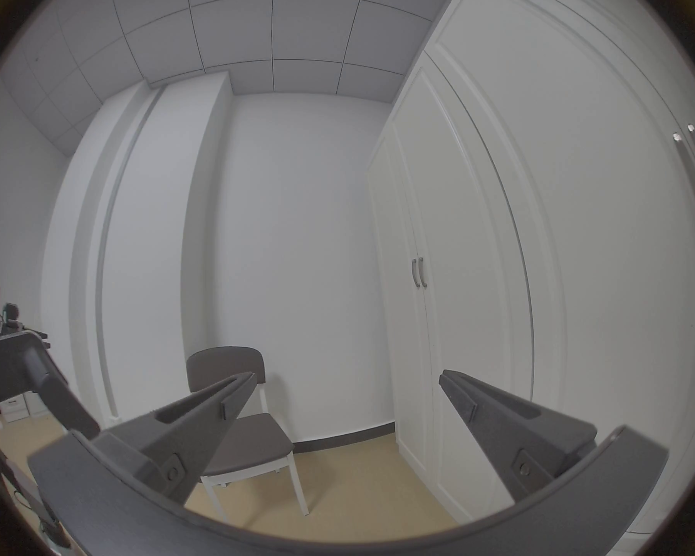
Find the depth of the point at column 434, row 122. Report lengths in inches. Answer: 20.0 inches.
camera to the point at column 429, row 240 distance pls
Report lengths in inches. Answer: 25.5 inches.
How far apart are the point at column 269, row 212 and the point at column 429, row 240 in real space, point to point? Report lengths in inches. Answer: 40.7 inches.
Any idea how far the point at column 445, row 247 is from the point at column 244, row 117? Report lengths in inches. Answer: 73.3 inches.
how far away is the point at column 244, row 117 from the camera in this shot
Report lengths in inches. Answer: 50.7 inches.
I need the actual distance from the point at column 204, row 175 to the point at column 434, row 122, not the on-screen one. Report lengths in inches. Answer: 51.9 inches.
